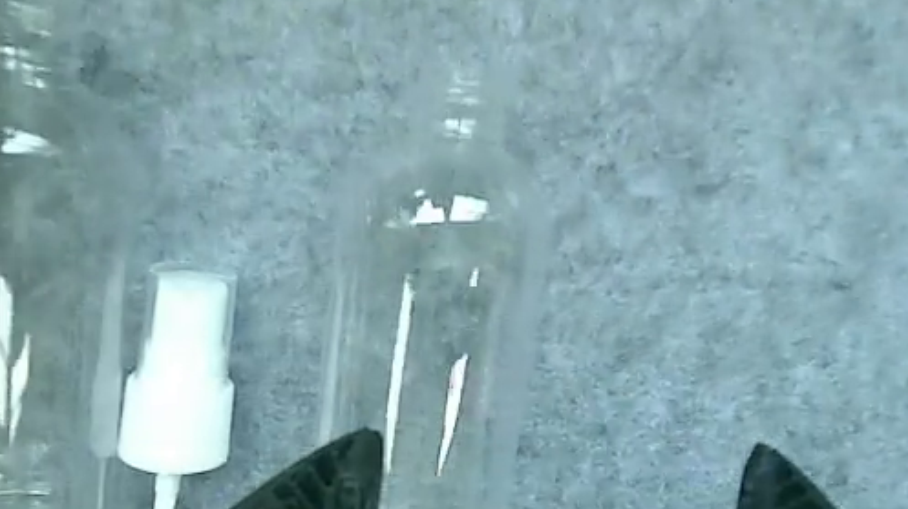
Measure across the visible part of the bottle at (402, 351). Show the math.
Actual size ≈ 4.7 cm
Opposite edges: (328, 343), (531, 365)
Apparent size = √((531 - 328)² + (365 - 343)²) = 204 px
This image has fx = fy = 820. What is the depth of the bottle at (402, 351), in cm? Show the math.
Distance = focal length · actual size / apparent size = 820 · 4.7 / 204 = 18.9 cm
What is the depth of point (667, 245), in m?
0.18
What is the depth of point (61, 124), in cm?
17.5
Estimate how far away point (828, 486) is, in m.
0.20
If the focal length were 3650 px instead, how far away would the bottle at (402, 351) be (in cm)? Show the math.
Distance = focal length · actual size / apparent size = 3650 · 4.7 / 204 = 84.1 cm
